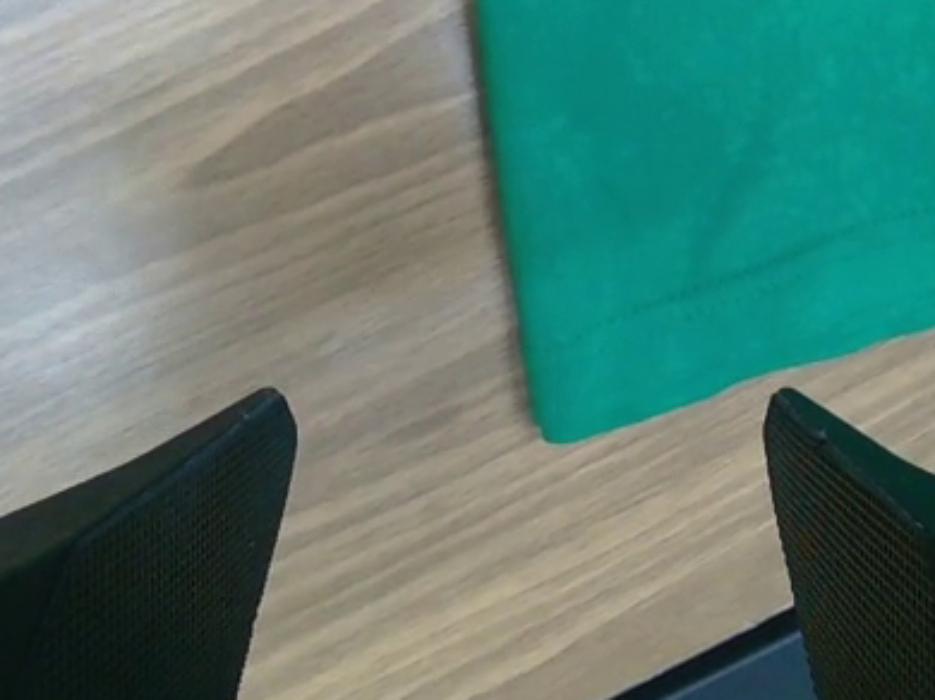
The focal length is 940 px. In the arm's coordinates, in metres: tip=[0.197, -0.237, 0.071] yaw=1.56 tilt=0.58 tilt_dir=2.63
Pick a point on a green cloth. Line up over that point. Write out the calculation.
Green cloth: pixel (900, 17)
Spot straight below the gripper: (450, 281)
Gap right in the image ≈ 0.102 m
Gap up in the image ≈ 0.052 m
Image right, in the arm's axes = (cos(yaw), sin(yaw)) = (cos(1.56), sin(1.56)) = (0.011, 1.000)
Image up, in the arm's axes = (-sin(yaw), cos(yaw)) = (-1.000, 0.011)
Move = gap right × image right + gap up × image up = 0.102 × (0.011, 1.000) + 0.052 × (-1.000, 0.011) = (-0.051, 0.103) m
Target = tip + move = (0.197, -0.237) + (-0.051, 0.103) = (0.146, -0.134) m
Length of the move = √((-0.051)² + 0.103²) = 0.115 m
Lined up already (within 0.02 m)? 0.115 ≥ 0.02, so no
